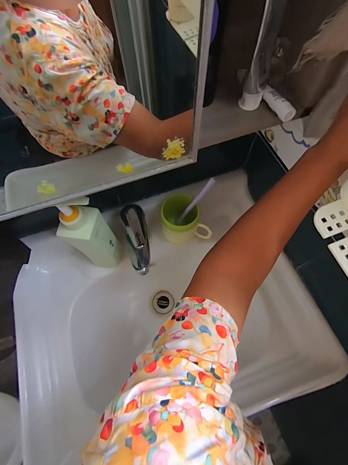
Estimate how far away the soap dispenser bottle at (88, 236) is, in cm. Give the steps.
Endpoints: (68, 202), (110, 268)
True span ≈ 14.8 cm
Span in the image = √((110 - 68)² + (268 - 202)²) = 78 px
Focal length ≈ 220 px
Depth = focal length · true span / span in the image = 220 · 14.8 / 78 = 41.7 cm
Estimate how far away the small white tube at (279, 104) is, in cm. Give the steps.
Endpoints: (265, 88), (291, 119)
True span ≈ 5.2 cm
Span in the image = √((291 - 265)² + (119 - 88)²) = 40 px
Depth = focal length · true span / span in the image = 220 · 5.2 / 40 = 28.6 cm
